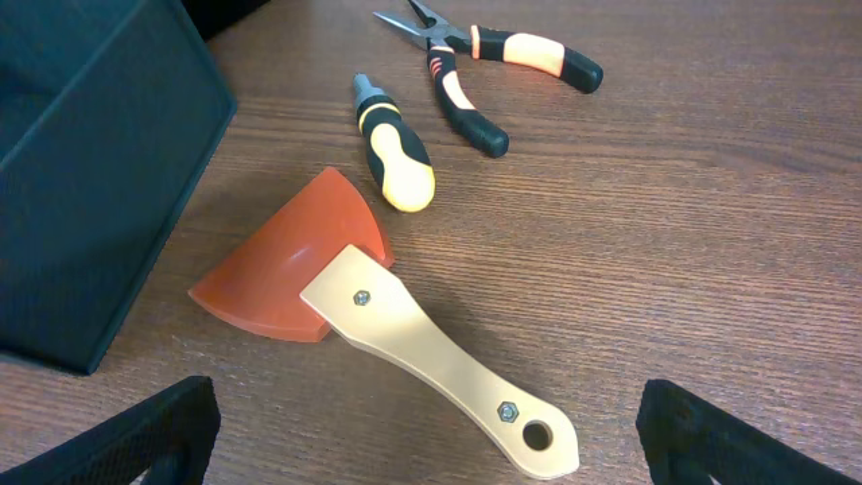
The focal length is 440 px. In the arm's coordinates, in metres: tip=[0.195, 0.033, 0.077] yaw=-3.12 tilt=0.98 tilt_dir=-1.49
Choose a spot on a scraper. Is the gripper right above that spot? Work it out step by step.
Scraper: pixel (306, 276)
Spot straight below the gripper: (447, 449)
Gap right in the picture ~ -0.064 m
Gap up in the picture ~ 0.072 m
Picture right, in the arm's axes = (cos(yaw), sin(yaw)) = (cos(-3.12), sin(-3.12)) = (-1.000, -0.022)
Picture up, in the arm's axes = (-sin(yaw), cos(yaw)) = (0.022, -1.000)
Move = gap right * picture right + gap up * picture up = -0.064 * (-1.000, -0.022) + 0.072 * (0.022, -1.000) = (0.066, -0.071) m
Goal = tip + move = (0.195, 0.033) + (0.066, -0.071) = (0.261, -0.038) m
Distance to move = sqrt(0.066**2 + (-0.071)**2) = 0.097 m
Lined up (within 0.02 m)? 0.097 >= 0.02, so no
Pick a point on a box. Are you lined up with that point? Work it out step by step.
Box: pixel (117, 105)
Spot straight below the gripper: (447, 449)
Gap right in the picture ~ -0.140 m
Gap up in the picture ~ 0.131 m
Picture right, in the arm's axes = (cos(yaw), sin(yaw)) = (cos(-3.12), sin(-3.12)) = (-1.000, -0.022)
Picture up, in the arm's axes = (-sin(yaw), cos(yaw)) = (0.022, -1.000)
Move = gap right * picture right + gap up * picture up = -0.140 * (-1.000, -0.022) + 0.131 * (0.022, -1.000) = (0.143, -0.128) m
Goal = tip + move = (0.195, 0.033) + (0.143, -0.128) = (0.338, -0.095) m
Distance to move = sqrt(0.143**2 + (-0.128)**2) = 0.192 m
Lined up (within 0.02 m)? 0.192 >= 0.02, so no
